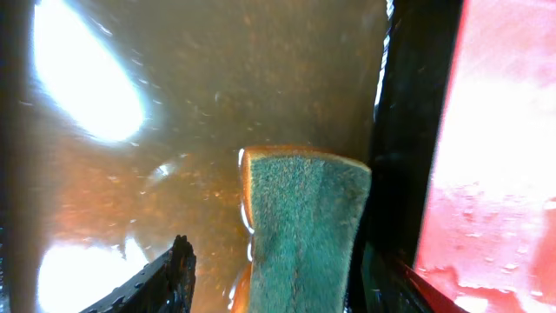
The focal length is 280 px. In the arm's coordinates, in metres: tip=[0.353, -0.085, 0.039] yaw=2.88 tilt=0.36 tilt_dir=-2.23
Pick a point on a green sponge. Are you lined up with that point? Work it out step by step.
Green sponge: at (306, 185)
Spot straight below the gripper: (269, 233)
Error right in the image ≈ 0.015 m
Error up in the image ≈ 0.020 m
Image right, in the arm's axes = (cos(yaw), sin(yaw)) = (cos(2.88), sin(2.88)) = (-0.966, 0.259)
Image up, in the arm's axes = (-sin(yaw), cos(yaw)) = (-0.259, -0.966)
Move = error right × image right + error up × image up = 0.015 × (-0.966, 0.259) + 0.020 × (-0.259, -0.966) = (-0.020, -0.015) m
New position = tip + move = (0.353, -0.085) + (-0.020, -0.015) = (0.333, -0.100) m
Length of the move = √((-0.020)² + (-0.015)²) = 0.025 m
Lined up (within 0.02 m)? 0.025 ≥ 0.02, so no
